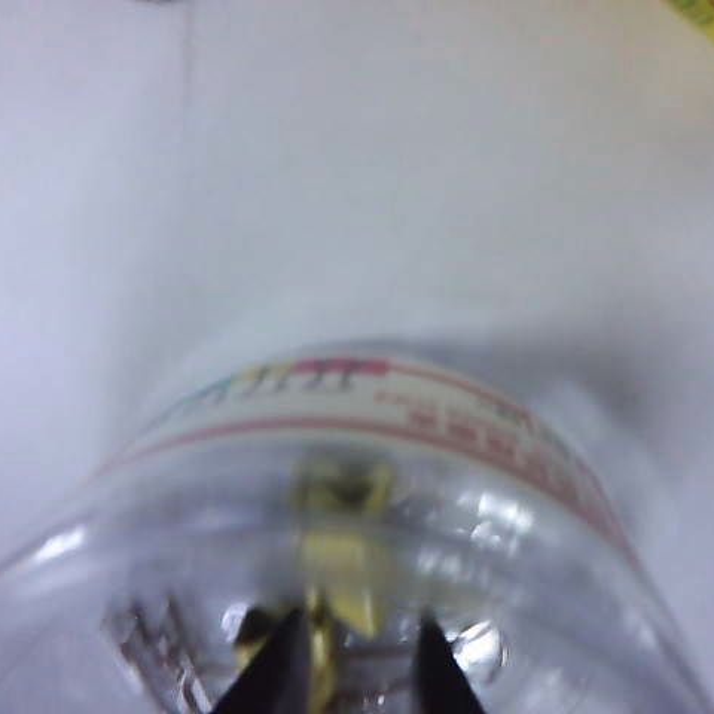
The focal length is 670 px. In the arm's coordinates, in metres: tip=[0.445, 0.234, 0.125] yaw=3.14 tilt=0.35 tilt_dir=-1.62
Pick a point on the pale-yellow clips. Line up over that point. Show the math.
Pale-yellow clips: pixel (335, 573)
Spot straight below the gripper: (378, 541)
Offset right in the picture ≈ -0.008 m
Offset up in the picture ≈ -0.007 m
Picture right, in the arm's axes = (cos(yaw), sin(yaw)) = (cos(3.14), sin(3.14)) = (-1.000, 0.002)
Picture up, in the arm's axes = (-sin(yaw), cos(yaw)) = (-0.002, -1.000)
Move = offset right × picture right + offset up × picture up = -0.008 × (-1.000, 0.002) + (-0.007) × (-0.002, -1.000) = (0.008, 0.007) m
Goal = tip + move = (0.445, 0.234) + (0.008, 0.007) = (0.453, 0.241) m
Distance to move = √(0.008² + 0.007²) = 0.011 m
Lined up already (within 0.02 m)? 0.011 < 0.02, so yes
